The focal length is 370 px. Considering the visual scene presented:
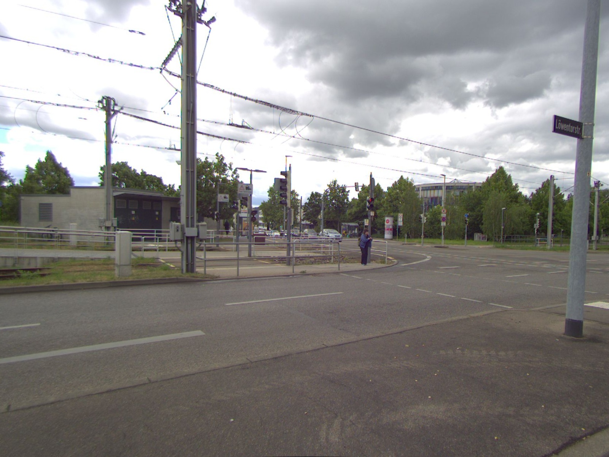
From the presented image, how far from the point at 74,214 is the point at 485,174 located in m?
64.2

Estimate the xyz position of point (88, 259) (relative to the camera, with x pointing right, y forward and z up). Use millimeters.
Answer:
(-8048, 14042, -1132)

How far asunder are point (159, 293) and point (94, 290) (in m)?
1.52

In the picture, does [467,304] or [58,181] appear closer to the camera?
[467,304]

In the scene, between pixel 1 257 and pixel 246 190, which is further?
pixel 246 190

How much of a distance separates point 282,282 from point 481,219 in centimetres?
5310

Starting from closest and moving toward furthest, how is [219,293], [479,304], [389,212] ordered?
[479,304]
[219,293]
[389,212]

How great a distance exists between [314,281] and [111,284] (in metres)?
5.07

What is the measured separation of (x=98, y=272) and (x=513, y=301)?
34.5 ft

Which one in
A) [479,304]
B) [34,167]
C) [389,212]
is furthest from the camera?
[389,212]

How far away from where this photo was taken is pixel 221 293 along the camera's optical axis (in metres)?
8.26

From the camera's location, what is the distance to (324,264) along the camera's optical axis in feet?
47.7

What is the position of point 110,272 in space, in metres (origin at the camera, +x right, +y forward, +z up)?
(-5.46, 10.57, -1.18)

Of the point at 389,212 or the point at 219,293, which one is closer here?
the point at 219,293

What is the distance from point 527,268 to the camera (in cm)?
1498

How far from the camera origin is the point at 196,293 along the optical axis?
8144 millimetres

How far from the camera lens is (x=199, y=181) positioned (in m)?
30.8

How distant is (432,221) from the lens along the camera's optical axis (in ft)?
227

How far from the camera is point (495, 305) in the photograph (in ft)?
24.4

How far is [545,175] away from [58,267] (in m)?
76.5

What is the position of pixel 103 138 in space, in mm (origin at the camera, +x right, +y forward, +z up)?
(-11755, 22047, 5081)

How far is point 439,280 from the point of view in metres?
10.8

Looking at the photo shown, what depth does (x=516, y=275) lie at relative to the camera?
12.5 meters
